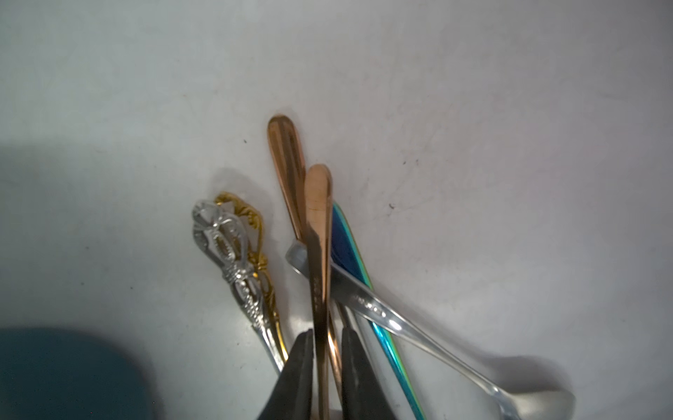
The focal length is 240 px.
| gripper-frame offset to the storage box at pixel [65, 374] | left 116 millimeters, down 19 millimeters, back 1 millimeter |
